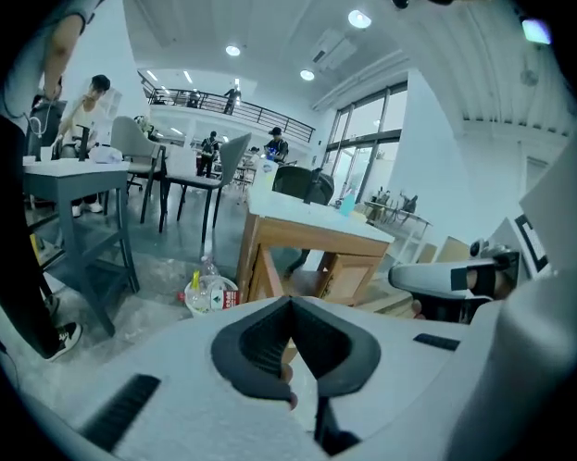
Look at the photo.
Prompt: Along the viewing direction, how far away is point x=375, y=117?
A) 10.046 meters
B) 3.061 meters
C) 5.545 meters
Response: B

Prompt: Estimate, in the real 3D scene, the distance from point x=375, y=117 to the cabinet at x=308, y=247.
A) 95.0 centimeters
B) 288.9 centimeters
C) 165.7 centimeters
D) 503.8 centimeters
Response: D

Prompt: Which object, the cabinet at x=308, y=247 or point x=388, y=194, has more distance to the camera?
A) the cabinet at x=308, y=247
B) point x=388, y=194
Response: B

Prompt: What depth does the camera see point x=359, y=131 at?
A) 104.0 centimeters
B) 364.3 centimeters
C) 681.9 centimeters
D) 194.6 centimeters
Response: B

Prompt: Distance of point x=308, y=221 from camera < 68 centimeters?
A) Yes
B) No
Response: A

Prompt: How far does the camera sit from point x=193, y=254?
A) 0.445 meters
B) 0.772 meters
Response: B

